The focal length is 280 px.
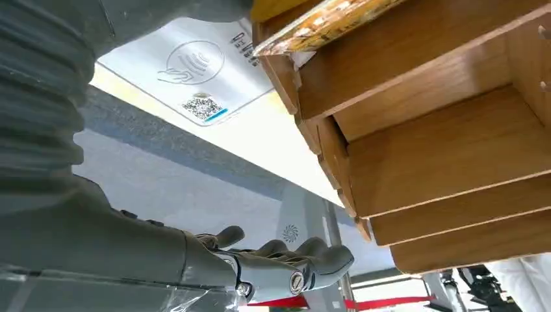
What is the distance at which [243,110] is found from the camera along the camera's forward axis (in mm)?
208

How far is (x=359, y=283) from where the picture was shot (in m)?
6.058

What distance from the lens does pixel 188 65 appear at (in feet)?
0.534

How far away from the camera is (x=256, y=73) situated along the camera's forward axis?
176mm

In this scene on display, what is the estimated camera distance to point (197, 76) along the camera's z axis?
170 millimetres

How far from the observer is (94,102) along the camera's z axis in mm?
1229

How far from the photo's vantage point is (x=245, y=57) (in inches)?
6.40

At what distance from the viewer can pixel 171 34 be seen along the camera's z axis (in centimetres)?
14.5
